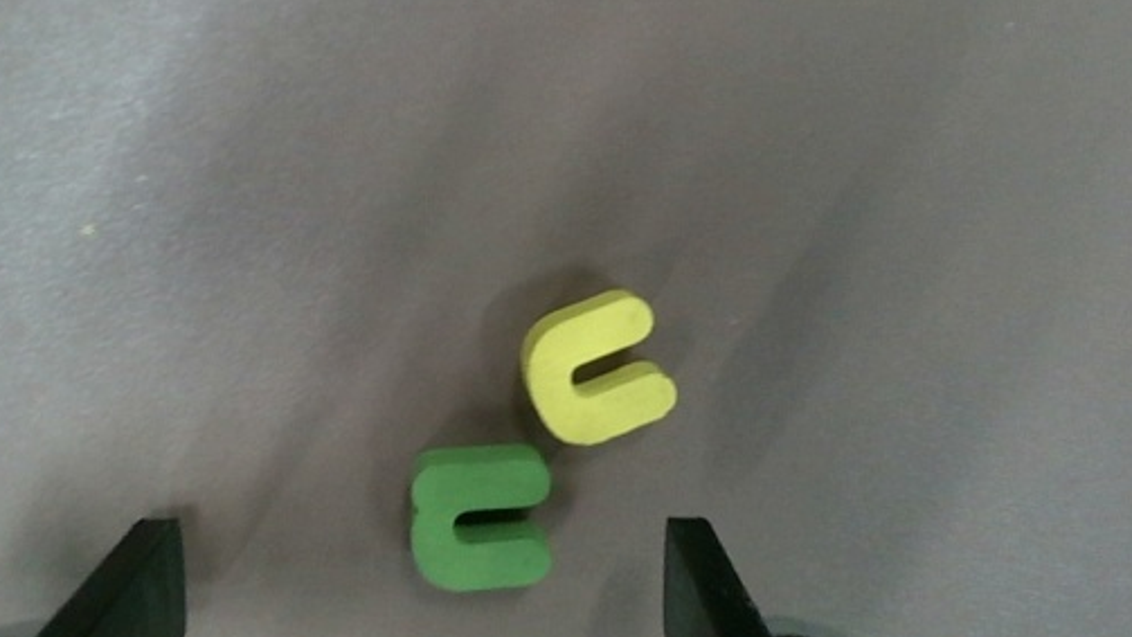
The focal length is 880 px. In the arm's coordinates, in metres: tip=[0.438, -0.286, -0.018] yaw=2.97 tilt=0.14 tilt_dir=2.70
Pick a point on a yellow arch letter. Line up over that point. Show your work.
Yellow arch letter: at (552, 370)
Spot straight below the gripper: (424, 542)
Gap right in the image: about 0.022 m
Gap up in the image: about 0.036 m
Image right, in the arm's axes = (cos(yaw), sin(yaw)) = (cos(2.97), sin(2.97)) = (-0.985, 0.171)
Image up, in the arm's axes = (-sin(yaw), cos(yaw)) = (-0.171, -0.985)
Move = gap right * image right + gap up * image up = 0.022 * (-0.985, 0.171) + 0.036 * (-0.171, -0.985) = (-0.028, -0.032) m
Target = tip + move = (0.438, -0.286) + (-0.028, -0.032) = (0.410, -0.318) m
Distance to move = sqrt((-0.028)^2 + (-0.032)^2) = 0.043 m
Lined up to begin with (within 0.02 m)? 0.043 >= 0.02, so no
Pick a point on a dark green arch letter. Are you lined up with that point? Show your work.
Dark green arch letter: at (437, 525)
Spot straight below the gripper: (424, 542)
Gap right in the image: about 0.001 m
Gap up in the image: about 0.010 m
Image right, in the arm's axes = (cos(yaw), sin(yaw)) = (cos(2.97), sin(2.97)) = (-0.985, 0.171)
Image up, in the arm's axes = (-sin(yaw), cos(yaw)) = (-0.171, -0.985)
Move = gap right * image right + gap up * image up = 0.001 * (-0.985, 0.171) + 0.010 * (-0.171, -0.985) = (-0.003, -0.010) m
Target = tip + move = (0.438, -0.286) + (-0.003, -0.010) = (0.435, -0.296) m
Distance to move = sqrt((-0.003)^2 + (-0.010)^2) = 0.010 m
Lined up (within 0.02 m)? 0.010 < 0.02, so yes
